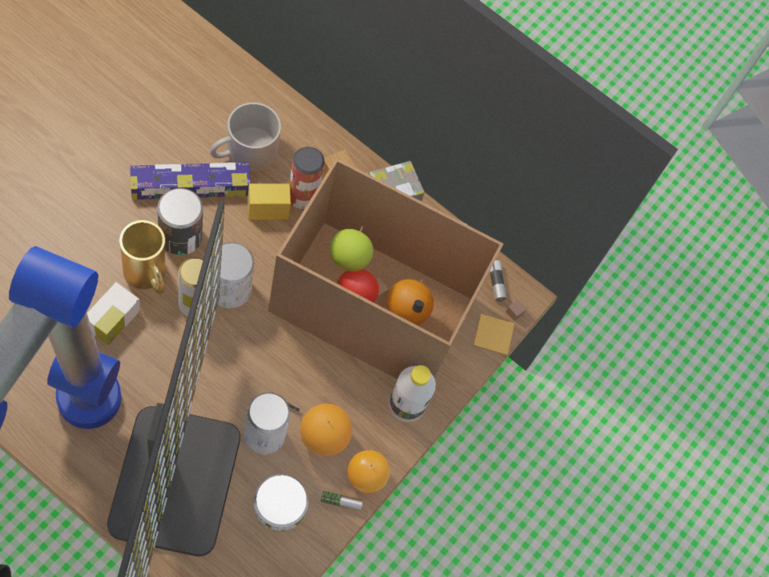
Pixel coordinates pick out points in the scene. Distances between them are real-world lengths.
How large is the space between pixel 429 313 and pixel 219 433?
0.394 m

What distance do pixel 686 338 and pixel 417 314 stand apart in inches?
46.86

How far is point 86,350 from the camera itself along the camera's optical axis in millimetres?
1798

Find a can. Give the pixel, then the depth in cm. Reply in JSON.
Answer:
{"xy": [267, 423], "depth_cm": 197.3}

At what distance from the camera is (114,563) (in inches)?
106.10

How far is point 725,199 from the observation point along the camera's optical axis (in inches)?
128.95

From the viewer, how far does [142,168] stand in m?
2.212

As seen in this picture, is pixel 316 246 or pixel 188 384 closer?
pixel 188 384

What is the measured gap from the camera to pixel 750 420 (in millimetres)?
3034

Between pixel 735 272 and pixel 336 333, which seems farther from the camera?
pixel 735 272

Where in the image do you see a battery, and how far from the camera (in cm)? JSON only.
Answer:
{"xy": [497, 282], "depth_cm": 224.1}

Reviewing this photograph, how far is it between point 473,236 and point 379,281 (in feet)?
0.649

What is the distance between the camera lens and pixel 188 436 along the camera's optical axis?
81.20 inches

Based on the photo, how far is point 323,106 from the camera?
9.030 feet

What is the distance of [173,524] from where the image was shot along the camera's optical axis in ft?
6.568

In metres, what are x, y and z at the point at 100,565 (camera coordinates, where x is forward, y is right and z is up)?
(2.690, -0.591, -0.576)

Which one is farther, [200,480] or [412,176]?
[412,176]

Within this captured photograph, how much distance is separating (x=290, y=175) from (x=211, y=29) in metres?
0.336

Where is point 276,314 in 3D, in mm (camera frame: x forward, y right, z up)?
(2174, -181, -44)
